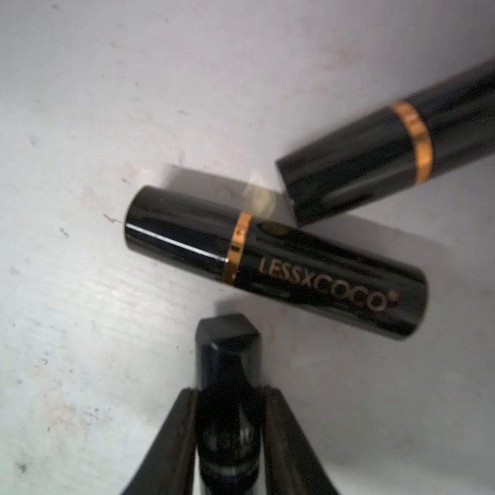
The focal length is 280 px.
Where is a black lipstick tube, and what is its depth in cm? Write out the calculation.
Location: (261, 256)
Edge pixels: (127, 213), (424, 309)
Size in pixels = sqrt((424 - 127)^2 + (309 - 213)^2) = 312 px
Actual size ≈ 7.7 cm
Depth = focal length * actual size / size in pixels = 280 * 7.7 / 312 = 6.9 cm
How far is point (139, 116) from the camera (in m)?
0.087
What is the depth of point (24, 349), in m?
0.107
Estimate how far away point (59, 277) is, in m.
0.100
